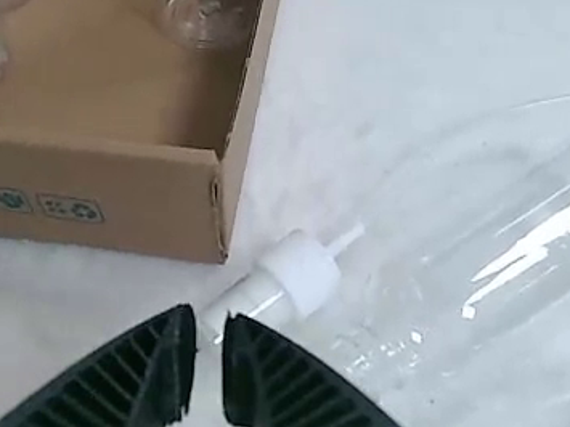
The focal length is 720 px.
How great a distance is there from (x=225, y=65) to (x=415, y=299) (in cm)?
12.3

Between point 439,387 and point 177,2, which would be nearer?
point 439,387

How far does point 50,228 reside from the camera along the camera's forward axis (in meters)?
0.230

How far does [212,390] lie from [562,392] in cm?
10.0

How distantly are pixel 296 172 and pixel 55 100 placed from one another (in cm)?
10.1

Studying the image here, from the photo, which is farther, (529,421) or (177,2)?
(177,2)

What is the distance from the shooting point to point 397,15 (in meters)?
0.295

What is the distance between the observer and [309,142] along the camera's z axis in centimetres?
25.9

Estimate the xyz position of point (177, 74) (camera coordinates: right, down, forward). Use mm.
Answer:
(-43, -56, 289)

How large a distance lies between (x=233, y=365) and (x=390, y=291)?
11.3 centimetres

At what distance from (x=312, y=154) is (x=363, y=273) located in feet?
0.157

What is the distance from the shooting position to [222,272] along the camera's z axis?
235 mm

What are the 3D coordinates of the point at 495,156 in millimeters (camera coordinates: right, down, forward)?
(73, -20, 259)

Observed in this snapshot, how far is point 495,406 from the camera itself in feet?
0.692

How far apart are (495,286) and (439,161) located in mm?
49

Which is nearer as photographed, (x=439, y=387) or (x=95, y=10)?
(x=439, y=387)

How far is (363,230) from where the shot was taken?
0.794 feet

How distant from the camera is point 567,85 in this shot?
0.913 feet

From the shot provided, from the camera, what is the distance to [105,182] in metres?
0.202

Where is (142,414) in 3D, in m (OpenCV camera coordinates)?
(-0.022, 0.031, 0.109)

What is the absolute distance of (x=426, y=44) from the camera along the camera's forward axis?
28.7 cm
